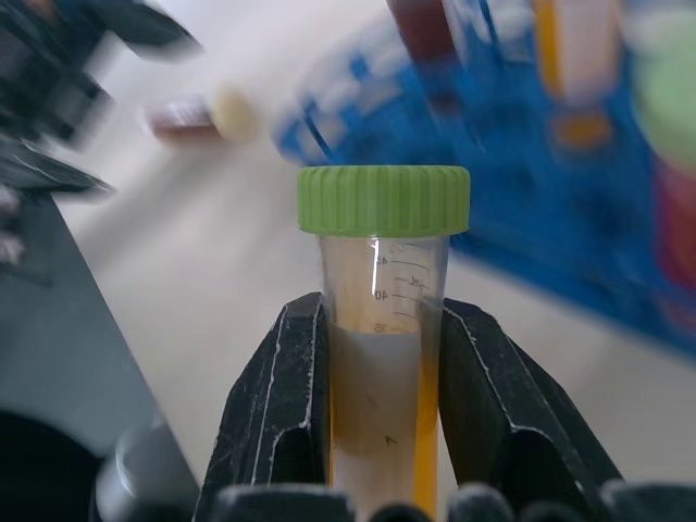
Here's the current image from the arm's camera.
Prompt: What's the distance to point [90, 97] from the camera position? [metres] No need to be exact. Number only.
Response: 0.21

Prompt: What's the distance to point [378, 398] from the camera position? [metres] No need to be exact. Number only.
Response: 0.08

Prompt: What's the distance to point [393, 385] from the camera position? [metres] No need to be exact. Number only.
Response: 0.08

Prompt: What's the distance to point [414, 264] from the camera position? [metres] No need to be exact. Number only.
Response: 0.08

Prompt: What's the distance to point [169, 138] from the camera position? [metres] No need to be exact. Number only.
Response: 0.37

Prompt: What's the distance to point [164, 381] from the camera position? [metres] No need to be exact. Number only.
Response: 0.26

